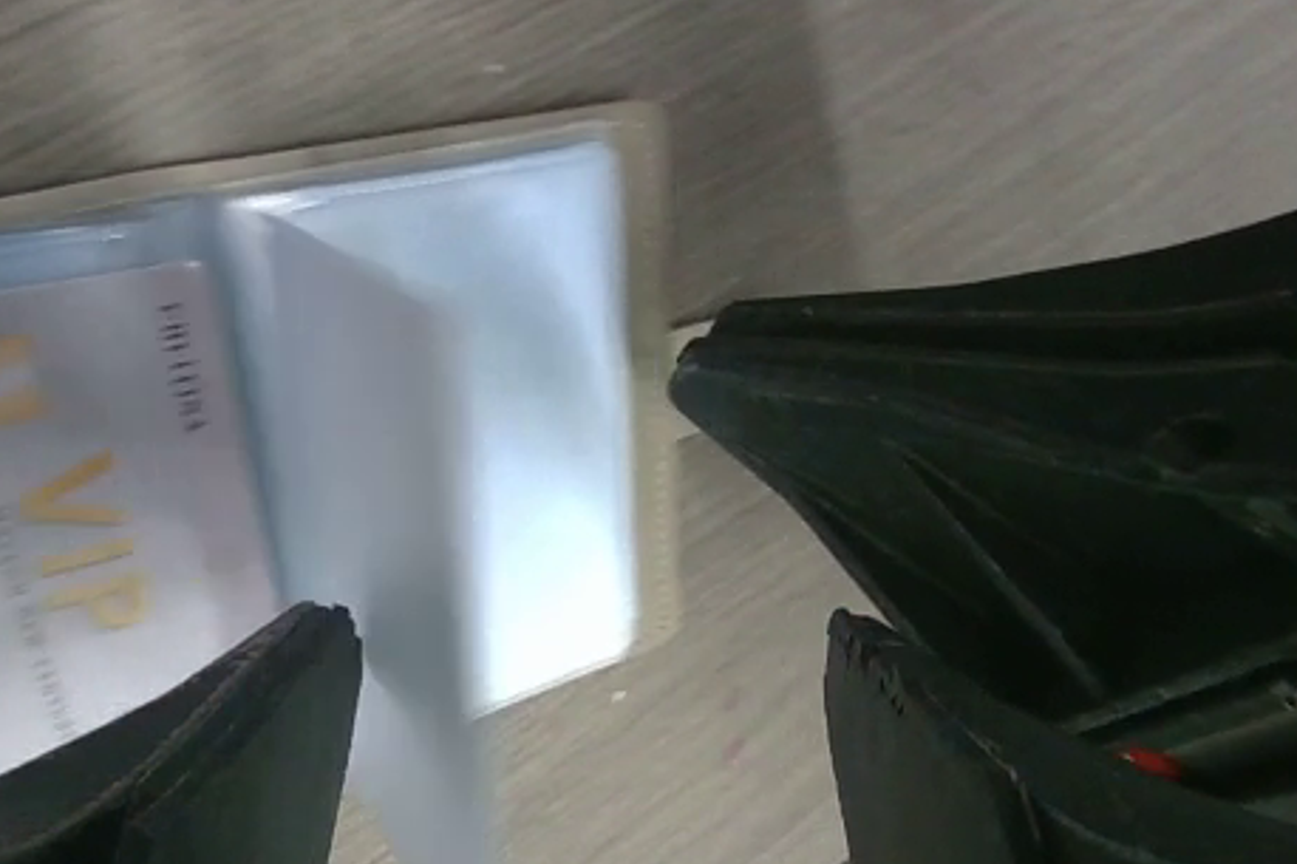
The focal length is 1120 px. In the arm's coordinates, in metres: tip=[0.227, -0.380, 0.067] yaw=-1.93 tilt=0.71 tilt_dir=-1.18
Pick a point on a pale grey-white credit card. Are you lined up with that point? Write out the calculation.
Pale grey-white credit card: at (7, 488)
Spot straight below the gripper: (428, 499)
Offset right in the picture ≈ -0.061 m
Offset up in the picture ≈ 0.017 m
Picture right, in the arm's axes = (cos(yaw), sin(yaw)) = (cos(-1.93), sin(-1.93)) = (-0.352, -0.936)
Picture up, in the arm's axes = (-sin(yaw), cos(yaw)) = (0.936, -0.352)
Move = offset right × picture right + offset up × picture up = -0.061 × (-0.352, -0.936) + 0.017 × (0.936, -0.352) = (0.037, 0.051) m
New position = tip + move = (0.227, -0.380) + (0.037, 0.051) = (0.264, -0.329) m
Distance to move = √(0.037² + 0.051²) = 0.063 m
Lined up (within 0.02 m)? 0.063 ≥ 0.02, so no
